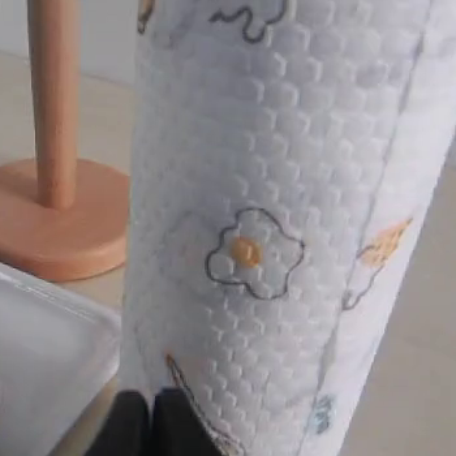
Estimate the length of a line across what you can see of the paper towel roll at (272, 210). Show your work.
True size ≈ 7.5 cm
Endpoints: (133, 161), (408, 258)
Size in pixels = √((408 − 133)² + (258 − 161)²) = 292 px
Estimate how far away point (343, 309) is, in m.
0.161
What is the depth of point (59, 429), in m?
0.309
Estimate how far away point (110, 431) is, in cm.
9.8
